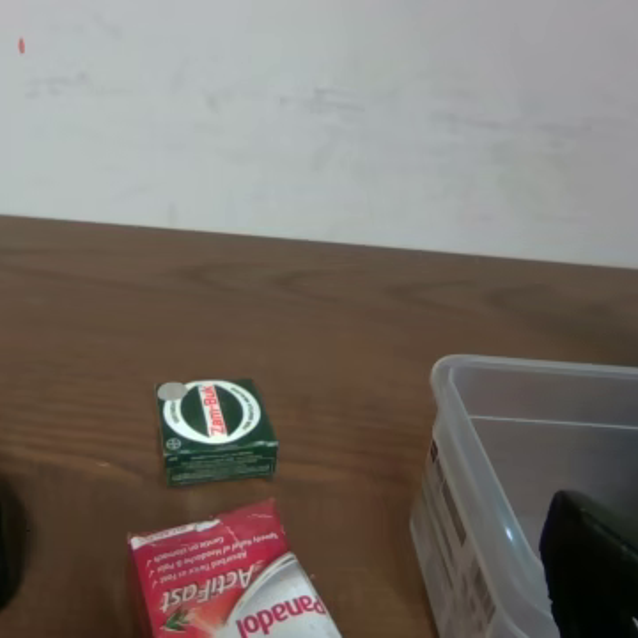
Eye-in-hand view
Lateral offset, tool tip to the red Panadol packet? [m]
0.011m to the left.
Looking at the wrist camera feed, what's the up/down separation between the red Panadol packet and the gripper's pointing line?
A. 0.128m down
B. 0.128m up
A
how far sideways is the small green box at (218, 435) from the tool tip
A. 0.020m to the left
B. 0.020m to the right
A
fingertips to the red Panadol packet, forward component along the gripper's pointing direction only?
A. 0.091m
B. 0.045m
A
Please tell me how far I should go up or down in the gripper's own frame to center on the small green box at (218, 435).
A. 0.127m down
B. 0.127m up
A
